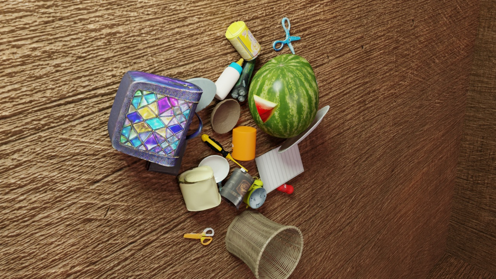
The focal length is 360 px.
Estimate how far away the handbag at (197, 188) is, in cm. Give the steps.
Opposite edges: (193, 168), (206, 209)
True size ≈ 13.3 cm
Size in the image = √((206 - 193)² + (209 - 168)²) = 43 px
Distance from the camera = focal length · true size / size in the image = 360 · 13.3 / 43 = 111.3 cm
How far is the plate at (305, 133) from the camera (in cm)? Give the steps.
Opposite edges: (280, 153), (329, 107)
True size ≈ 23.7 cm
Size in the image = √((329 - 280)² + (153 - 107)²) = 67 px
Distance from the camera = focal length · true size / size in the image = 360 · 23.7 / 67 = 127.3 cm
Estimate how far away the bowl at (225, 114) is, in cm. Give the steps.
Opposite edges: (225, 99), (225, 133)
True size ≈ 10.5 cm
Size in the image = 133 - 99 = 34 px
Distance from the camera = focal length · true size / size in the image = 360 · 10.5 / 34 = 111.2 cm
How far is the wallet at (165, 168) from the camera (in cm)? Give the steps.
Opposite edges: (147, 169), (186, 146)
True size ≈ 13.0 cm
Size in the image = √((186 - 147)² + (169 - 146)²) = 45 px
Distance from the camera = focal length · true size / size in the image = 360 · 13.0 / 45 = 104.0 cm
